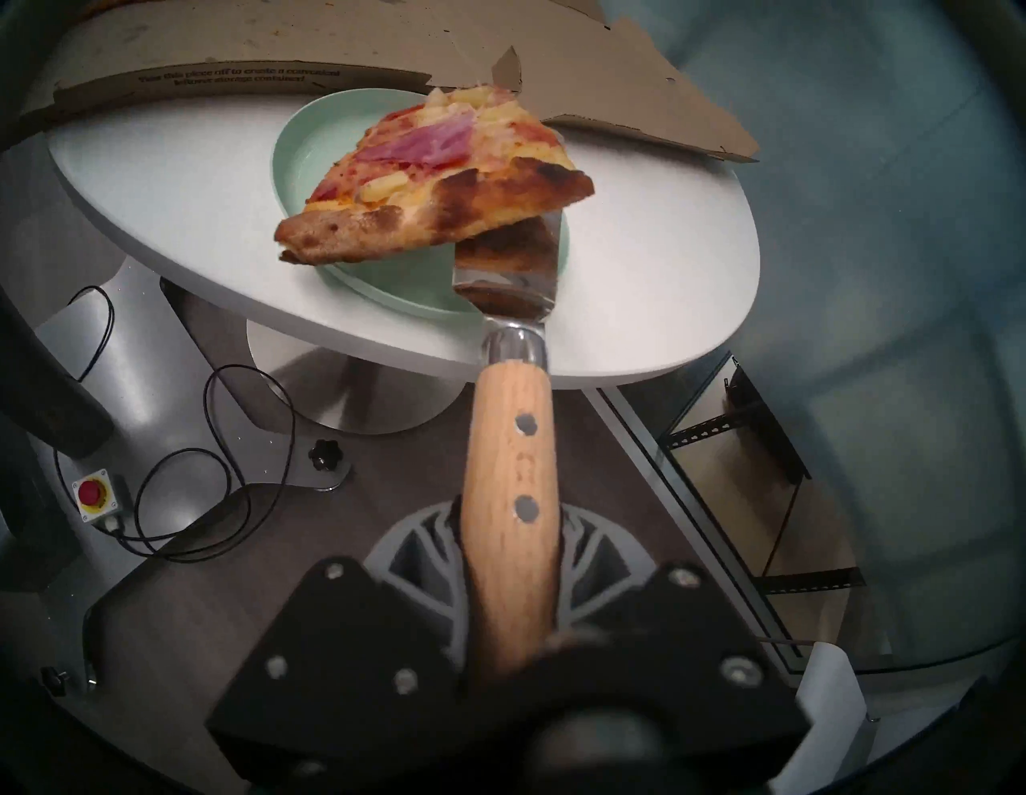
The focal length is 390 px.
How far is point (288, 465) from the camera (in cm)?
71.7
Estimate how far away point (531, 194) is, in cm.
13.9
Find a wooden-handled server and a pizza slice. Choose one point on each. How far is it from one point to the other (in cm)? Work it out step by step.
Wooden-handled server: at (503, 271), depth ~ 14.4 cm
Pizza slice: at (454, 166), depth ~ 14.6 cm
Offset in the image plane ~ 4.7 cm
Depth offset = 14.6 - 14.4 = 0.2 cm
Straight-line distance = sqrt(offset in the image plane**2 + depth offset**2) = sqrt(4.7**2 + 0.2**2) = 4.7 cm
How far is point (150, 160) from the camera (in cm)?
16.7
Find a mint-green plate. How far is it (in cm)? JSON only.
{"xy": [411, 283], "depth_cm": 20.6}
